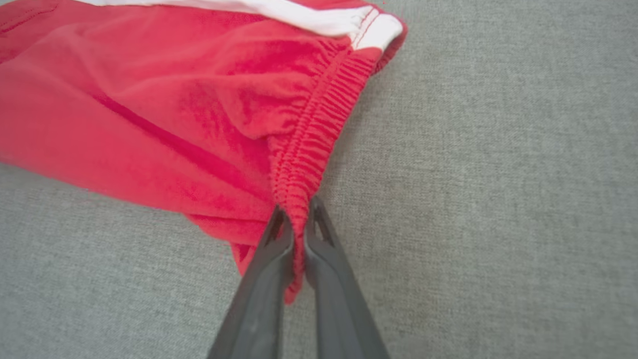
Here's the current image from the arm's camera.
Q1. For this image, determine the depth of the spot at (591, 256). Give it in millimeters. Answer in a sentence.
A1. In this image, the depth of the spot at (591, 256) is roughly 99mm.

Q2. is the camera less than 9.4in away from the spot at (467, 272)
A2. yes

